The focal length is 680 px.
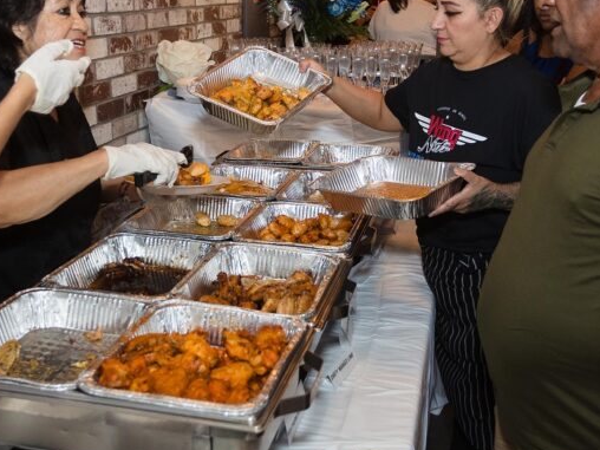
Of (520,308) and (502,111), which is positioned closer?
(520,308)

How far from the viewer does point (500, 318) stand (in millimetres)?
1548

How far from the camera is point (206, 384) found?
1.27m

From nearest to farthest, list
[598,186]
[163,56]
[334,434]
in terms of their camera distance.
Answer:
[598,186]
[334,434]
[163,56]

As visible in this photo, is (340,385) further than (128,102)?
No

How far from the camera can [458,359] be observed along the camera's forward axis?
7.89 feet

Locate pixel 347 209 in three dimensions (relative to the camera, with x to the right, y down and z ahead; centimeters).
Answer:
(14, -5, 199)

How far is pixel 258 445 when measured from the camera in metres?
1.17

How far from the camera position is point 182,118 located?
3296mm

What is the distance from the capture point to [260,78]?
2956 mm

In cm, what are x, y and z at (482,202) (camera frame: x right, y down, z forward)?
(57, -7, 212)

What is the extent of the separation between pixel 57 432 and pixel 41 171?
0.71 m

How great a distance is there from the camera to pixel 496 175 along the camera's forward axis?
2257 millimetres

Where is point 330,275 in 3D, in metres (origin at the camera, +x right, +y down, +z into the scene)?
(0.08, 0.13, 1.78)

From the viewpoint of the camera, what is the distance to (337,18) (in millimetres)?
4154

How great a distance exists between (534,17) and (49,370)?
3.16m

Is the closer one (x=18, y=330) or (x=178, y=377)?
(x=178, y=377)

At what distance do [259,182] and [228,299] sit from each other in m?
1.10

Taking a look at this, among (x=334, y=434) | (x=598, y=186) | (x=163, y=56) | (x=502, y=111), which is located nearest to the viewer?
(x=598, y=186)

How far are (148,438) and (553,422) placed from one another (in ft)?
2.85

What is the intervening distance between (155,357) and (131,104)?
217 cm

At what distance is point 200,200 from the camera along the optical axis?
241cm

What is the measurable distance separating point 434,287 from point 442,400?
0.53m
